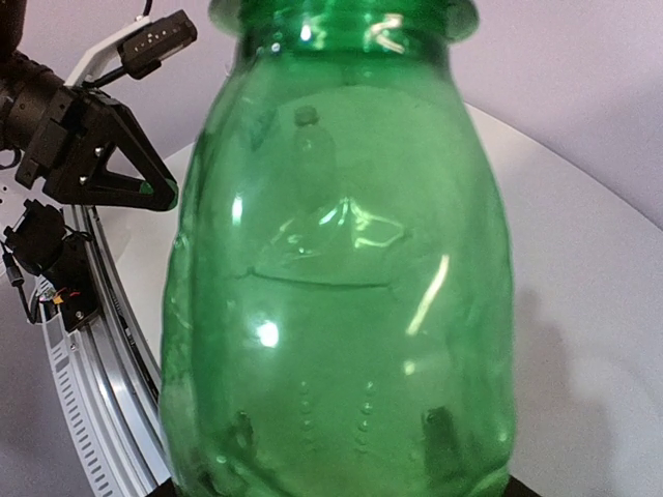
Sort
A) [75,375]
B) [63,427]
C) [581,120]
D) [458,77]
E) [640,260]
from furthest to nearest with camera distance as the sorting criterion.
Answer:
[458,77] > [581,120] > [640,260] > [75,375] > [63,427]

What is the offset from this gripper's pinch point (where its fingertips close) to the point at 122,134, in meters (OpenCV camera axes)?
(-0.130, -0.122, 0.090)

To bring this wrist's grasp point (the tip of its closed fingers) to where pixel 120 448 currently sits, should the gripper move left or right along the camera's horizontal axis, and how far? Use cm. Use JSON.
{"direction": "left", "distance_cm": 24.4}

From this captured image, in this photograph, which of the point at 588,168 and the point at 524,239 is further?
the point at 588,168

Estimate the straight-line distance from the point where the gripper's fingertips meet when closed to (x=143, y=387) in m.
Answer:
0.363

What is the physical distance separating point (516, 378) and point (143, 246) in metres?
0.531

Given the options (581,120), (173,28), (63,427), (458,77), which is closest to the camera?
(173,28)

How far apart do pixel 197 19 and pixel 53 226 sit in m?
0.448

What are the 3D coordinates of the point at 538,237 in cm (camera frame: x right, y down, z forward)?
(28.7, -1.4, 43.8)

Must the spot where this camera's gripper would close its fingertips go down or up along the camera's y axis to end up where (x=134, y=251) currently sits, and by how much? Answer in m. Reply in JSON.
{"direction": "up", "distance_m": 0.047}

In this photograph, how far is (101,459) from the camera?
0.977ft

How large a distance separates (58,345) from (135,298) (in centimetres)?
14.8

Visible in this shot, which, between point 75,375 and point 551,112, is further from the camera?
point 551,112

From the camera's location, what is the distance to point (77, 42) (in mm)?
413

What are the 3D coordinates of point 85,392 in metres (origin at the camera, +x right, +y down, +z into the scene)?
(-0.316, 0.186, 0.347)

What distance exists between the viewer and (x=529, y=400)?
1.032 ft

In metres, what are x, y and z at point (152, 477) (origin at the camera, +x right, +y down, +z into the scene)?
(-0.196, 0.250, 0.292)

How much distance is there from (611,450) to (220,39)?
0.897 metres

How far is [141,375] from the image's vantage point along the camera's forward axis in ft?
1.196

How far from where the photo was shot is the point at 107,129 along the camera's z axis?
17.6cm

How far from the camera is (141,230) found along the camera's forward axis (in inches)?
19.93

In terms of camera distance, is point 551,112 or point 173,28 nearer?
point 173,28

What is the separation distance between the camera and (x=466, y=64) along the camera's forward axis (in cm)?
59.6

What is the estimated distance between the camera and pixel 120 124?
18.0 centimetres

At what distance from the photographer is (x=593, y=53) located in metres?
0.384

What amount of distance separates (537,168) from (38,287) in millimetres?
872

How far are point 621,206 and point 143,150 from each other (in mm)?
659
